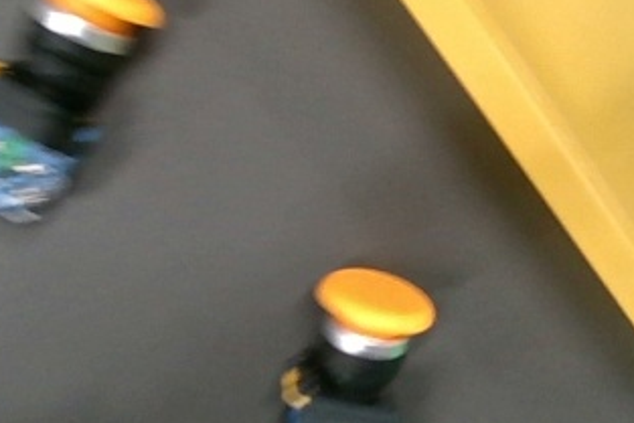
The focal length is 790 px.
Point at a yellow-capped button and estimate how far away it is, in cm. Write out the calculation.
Position in the image: (371, 302)
Edge pixels: (317, 289), (433, 318)
Size in the image = sqrt((433 - 317)**2 + (318 - 289)**2) = 120 px
True size ~ 4.0 cm
Depth = focal length * true size / size in the image = 790 * 4.0 / 120 = 26.3 cm
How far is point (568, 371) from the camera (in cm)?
29.5
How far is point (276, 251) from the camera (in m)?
0.277
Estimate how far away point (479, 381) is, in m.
0.295
